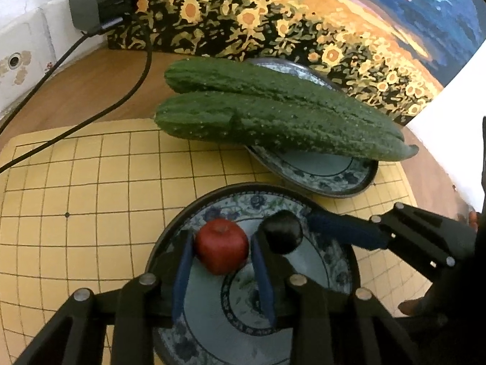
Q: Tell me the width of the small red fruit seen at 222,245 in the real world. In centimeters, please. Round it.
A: about 3 cm
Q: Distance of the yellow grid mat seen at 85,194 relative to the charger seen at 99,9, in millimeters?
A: about 158 mm
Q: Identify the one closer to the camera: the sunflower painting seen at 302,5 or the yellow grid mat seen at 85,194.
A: the yellow grid mat
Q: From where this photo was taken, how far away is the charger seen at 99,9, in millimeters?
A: about 127 mm
